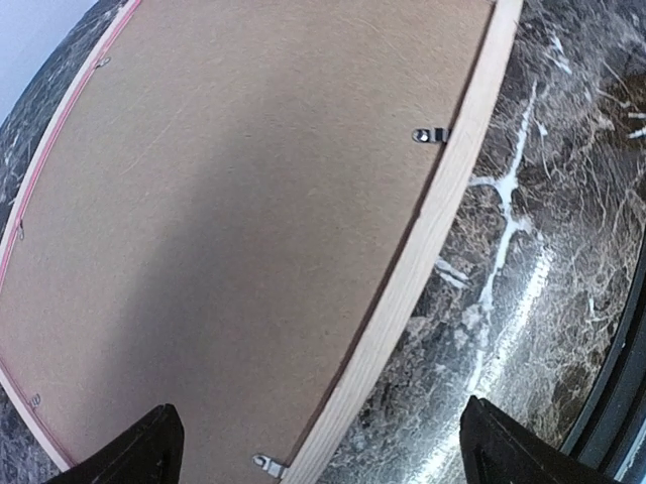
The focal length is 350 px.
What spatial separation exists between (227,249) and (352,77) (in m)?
0.130

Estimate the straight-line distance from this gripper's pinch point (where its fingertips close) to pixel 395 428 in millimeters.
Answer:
102

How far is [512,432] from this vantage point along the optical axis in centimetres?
6.7

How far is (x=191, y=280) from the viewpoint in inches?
7.87

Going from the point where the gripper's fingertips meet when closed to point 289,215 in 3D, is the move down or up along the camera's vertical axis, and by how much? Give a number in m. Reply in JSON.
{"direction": "up", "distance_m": 0.070}

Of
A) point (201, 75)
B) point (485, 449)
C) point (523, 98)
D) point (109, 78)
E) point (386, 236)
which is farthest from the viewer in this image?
point (109, 78)

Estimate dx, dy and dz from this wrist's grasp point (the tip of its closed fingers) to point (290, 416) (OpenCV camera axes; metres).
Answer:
(-0.015, 0.039, 0.078)

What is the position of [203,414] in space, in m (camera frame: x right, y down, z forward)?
(-0.066, 0.101, 0.181)

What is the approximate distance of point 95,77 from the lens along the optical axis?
0.274 m

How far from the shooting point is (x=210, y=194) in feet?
0.679

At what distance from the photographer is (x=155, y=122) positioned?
23.2cm

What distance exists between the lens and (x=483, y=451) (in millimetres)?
76

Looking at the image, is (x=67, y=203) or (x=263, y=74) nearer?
(x=263, y=74)

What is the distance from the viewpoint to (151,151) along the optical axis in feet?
0.746

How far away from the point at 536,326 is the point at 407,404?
3.46 inches

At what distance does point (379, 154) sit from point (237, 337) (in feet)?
0.421

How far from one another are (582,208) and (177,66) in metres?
0.316

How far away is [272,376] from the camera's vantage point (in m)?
0.178

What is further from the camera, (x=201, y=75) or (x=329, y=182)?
(x=201, y=75)

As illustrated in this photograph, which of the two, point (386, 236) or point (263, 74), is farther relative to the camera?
point (263, 74)

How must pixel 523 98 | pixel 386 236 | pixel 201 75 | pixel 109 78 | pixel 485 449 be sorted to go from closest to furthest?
pixel 485 449
pixel 386 236
pixel 523 98
pixel 201 75
pixel 109 78

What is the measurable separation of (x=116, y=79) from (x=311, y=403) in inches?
12.33

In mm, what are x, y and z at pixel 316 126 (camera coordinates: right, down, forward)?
(1, -69, 197)

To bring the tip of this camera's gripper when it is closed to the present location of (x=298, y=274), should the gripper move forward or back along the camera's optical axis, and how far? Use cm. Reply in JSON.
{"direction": "forward", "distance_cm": 9.2}

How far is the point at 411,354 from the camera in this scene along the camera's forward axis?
18.1 centimetres

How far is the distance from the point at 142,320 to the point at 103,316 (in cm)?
3.9

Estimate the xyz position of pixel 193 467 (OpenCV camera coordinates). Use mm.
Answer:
(-75, 139, 175)
